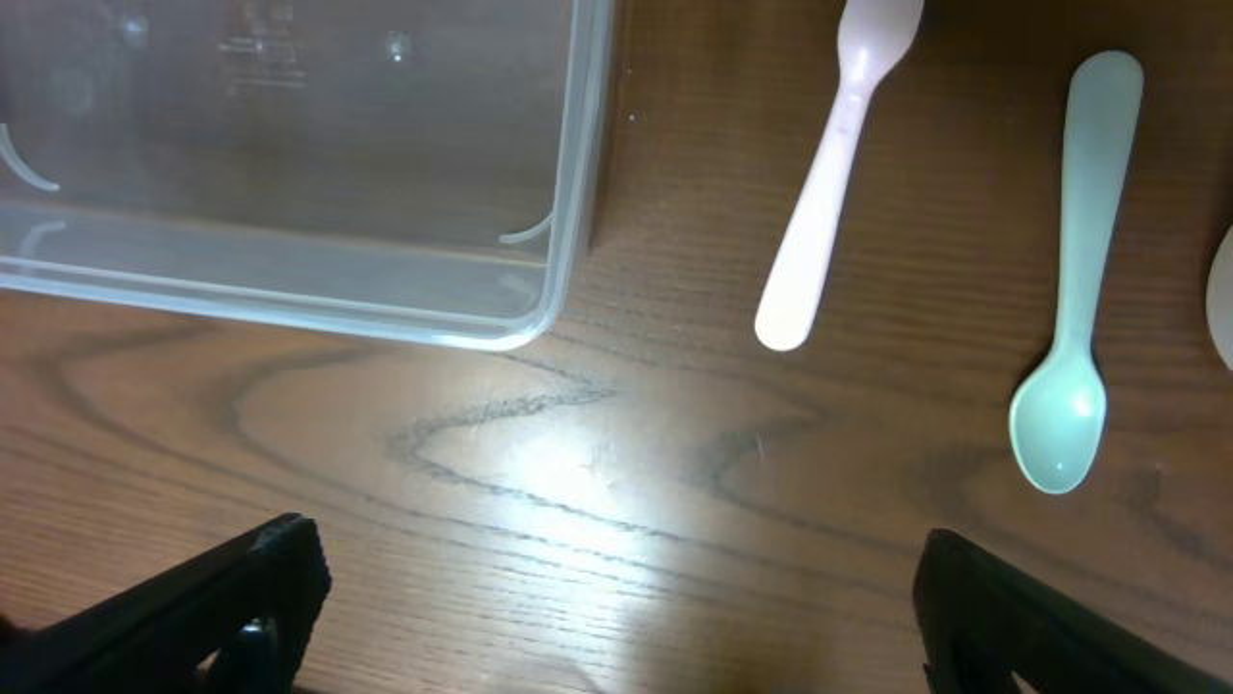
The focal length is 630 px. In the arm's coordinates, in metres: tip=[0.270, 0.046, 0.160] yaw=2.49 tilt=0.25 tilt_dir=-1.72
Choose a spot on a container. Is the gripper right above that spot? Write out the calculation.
Container: pixel (293, 162)
Spot straight below the gripper: (664, 343)
Gap right in the image ~ -0.160 m
Gap up in the image ~ 0.074 m
Image right, in the arm's axes = (cos(yaw), sin(yaw)) = (cos(2.49), sin(2.49)) = (-0.795, 0.606)
Image up, in the arm's axes = (-sin(yaw), cos(yaw)) = (-0.606, -0.795)
Move = gap right * image right + gap up * image up = -0.160 * (-0.795, 0.606) + 0.074 * (-0.606, -0.795) = (0.082, -0.156) m
Target = tip + move = (0.270, 0.046) + (0.082, -0.156) = (0.352, -0.110) m
Distance to move = sqrt(0.082**2 + (-0.156)**2) = 0.176 m
Lined up (within 0.02 m)? 0.176 >= 0.02, so no
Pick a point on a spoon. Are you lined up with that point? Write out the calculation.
Spoon: pixel (1060, 405)
Spot straight below the gripper: (664, 343)
Gap right in the image ~ 0.152 m
Gap up in the image ~ -0.018 m
Image right, in the arm's axes = (cos(yaw), sin(yaw)) = (cos(2.49), sin(2.49)) = (-0.795, 0.606)
Image up, in the arm's axes = (-sin(yaw), cos(yaw)) = (-0.606, -0.795)
Move = gap right * image right + gap up * image up = 0.152 * (-0.795, 0.606) + (-0.018) * (-0.606, -0.795) = (-0.110, 0.106) m
Target = tip + move = (0.270, 0.046) + (-0.110, 0.106) = (0.160, 0.152) m
Distance to move = sqrt((-0.110)**2 + 0.106**2) = 0.153 m
Lined up (within 0.02 m)? 0.153 >= 0.02, so no
